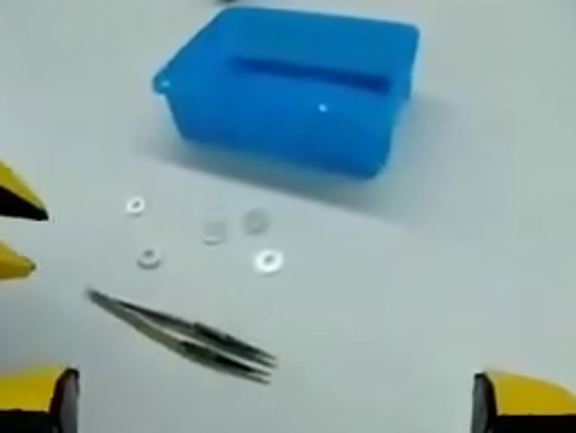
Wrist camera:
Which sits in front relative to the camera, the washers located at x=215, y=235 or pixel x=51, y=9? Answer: The washers located at x=215, y=235.
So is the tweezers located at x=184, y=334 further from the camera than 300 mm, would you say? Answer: No.
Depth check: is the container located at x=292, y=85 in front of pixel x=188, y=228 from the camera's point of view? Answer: No.
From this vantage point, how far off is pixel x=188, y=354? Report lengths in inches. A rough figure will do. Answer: 9 in.
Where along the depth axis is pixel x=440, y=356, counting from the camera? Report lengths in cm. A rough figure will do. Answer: 22 cm.
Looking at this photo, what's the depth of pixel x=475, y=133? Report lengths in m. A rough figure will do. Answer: 0.32 m.
